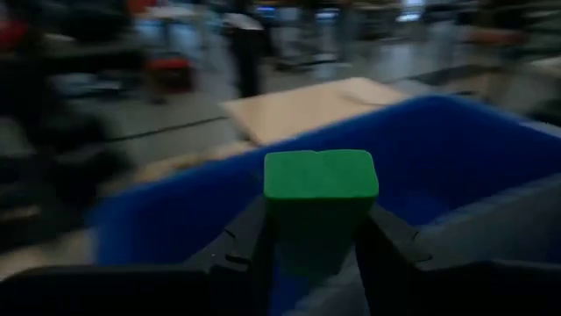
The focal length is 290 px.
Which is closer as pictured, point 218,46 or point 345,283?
point 345,283

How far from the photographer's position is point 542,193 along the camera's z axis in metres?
0.316

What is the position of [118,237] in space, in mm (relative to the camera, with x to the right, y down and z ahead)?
(-172, 82, 294)

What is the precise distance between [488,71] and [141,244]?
3.626m

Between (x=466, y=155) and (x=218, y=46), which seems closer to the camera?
(x=466, y=155)

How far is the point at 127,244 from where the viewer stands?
302 mm

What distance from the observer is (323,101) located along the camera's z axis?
117.3 centimetres

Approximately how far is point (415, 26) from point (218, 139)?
11.960 ft

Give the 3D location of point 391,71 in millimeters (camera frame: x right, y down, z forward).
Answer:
(1451, -1165, 3784)

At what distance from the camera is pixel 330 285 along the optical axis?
0.795ft

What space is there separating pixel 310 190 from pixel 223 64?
4.123 meters

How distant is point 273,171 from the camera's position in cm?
8.3

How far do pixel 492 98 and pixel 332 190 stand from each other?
10.028 ft

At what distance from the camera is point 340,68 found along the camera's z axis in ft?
12.856

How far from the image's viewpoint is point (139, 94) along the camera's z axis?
3359 millimetres

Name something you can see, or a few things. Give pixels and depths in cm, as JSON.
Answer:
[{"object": "green block", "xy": [320, 206], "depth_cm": 8.1}]

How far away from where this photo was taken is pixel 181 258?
398 mm

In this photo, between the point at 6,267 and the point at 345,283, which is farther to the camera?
the point at 6,267
